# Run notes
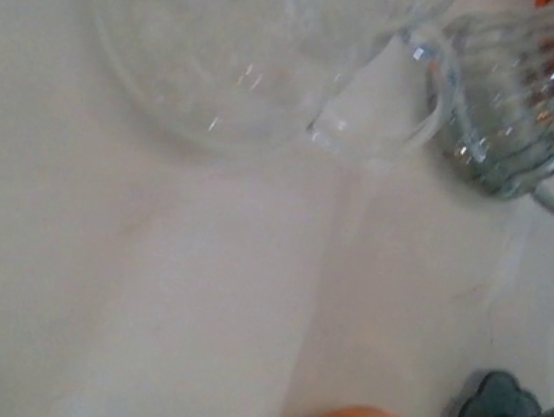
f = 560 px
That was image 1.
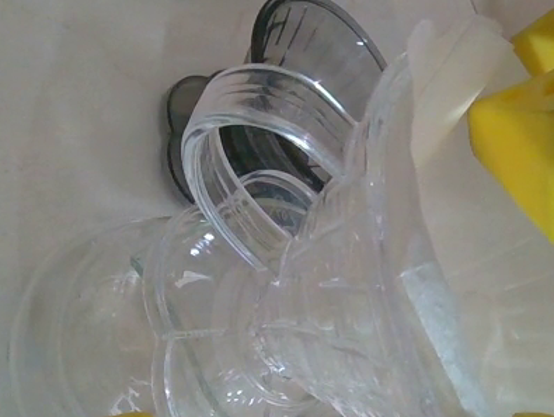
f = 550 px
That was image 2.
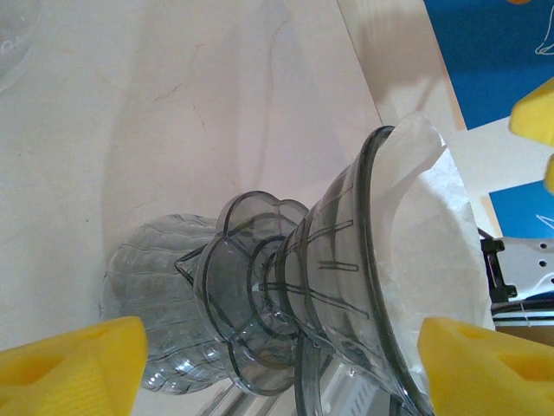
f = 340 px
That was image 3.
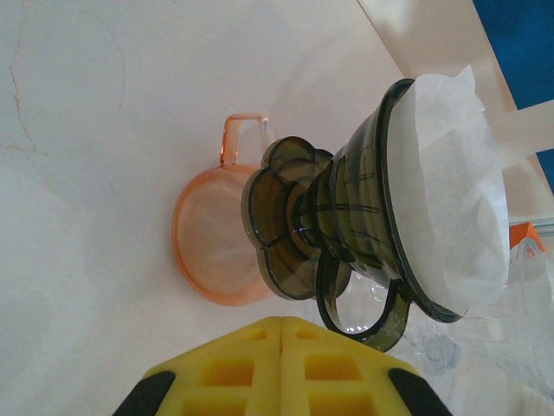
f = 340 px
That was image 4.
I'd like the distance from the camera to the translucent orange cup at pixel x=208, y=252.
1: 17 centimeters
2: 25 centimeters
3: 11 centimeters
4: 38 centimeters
2
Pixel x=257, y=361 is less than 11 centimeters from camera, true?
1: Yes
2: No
1
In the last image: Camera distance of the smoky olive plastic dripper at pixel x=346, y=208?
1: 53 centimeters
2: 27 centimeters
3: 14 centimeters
3
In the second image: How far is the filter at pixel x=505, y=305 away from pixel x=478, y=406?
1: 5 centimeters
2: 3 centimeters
1
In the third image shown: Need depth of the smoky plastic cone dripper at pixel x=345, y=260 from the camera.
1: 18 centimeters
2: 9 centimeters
2
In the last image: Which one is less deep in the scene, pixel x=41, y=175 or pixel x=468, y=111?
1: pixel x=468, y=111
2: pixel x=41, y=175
1
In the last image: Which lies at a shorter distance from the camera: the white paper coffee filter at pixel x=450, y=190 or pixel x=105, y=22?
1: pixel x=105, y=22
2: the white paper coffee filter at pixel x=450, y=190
2
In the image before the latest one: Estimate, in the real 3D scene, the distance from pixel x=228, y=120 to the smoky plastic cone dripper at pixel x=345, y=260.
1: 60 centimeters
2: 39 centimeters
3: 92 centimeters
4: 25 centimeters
4
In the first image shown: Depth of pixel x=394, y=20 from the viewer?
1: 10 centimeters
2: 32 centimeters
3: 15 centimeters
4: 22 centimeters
2
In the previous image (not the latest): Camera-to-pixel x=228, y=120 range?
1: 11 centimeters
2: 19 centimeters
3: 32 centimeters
3
